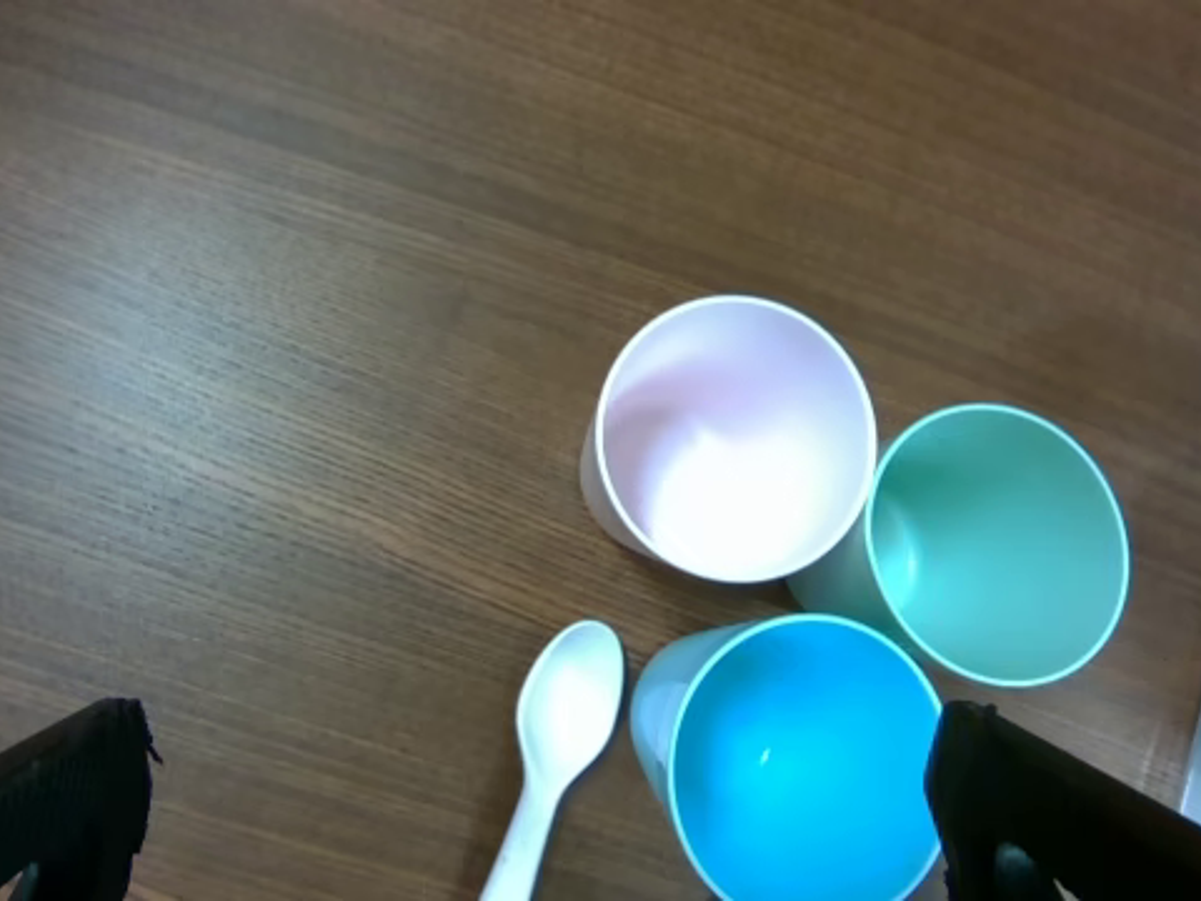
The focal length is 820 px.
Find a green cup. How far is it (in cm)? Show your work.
Pixel: (979, 566)
Opposite edges: (928, 658), (1032, 416)
Apparent size = sqrt((1032 - 928)^2 + (658 - 416)^2) = 263 px
Actual size: about 8.1 cm
Distance = focal length * actual size / apparent size = 820 * 8.1 / 263 = 25.3 cm
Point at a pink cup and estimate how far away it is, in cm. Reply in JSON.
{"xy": [729, 451], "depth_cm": 28.9}
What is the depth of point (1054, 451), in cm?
22.5
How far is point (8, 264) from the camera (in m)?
0.279
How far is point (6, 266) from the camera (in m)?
0.278
